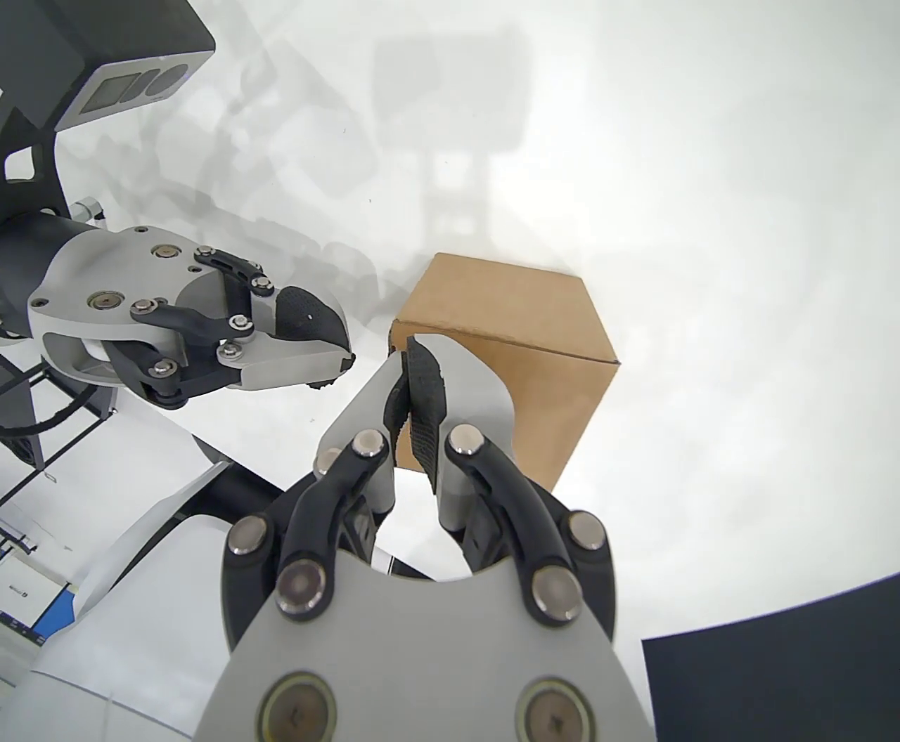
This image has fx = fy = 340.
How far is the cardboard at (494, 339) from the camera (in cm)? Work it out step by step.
Actual span ~ 8.6 cm
Endpoints: (414, 288), (597, 405)
Span in pixels = sqrt((597 - 414)**2 + (405 - 288)**2) = 217 px
Distance = focal length * actual span / span in pixels = 340 * 8.6 / 217 = 13.5 cm
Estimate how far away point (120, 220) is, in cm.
21.6
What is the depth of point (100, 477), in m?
1.958
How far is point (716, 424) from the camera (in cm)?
21.4
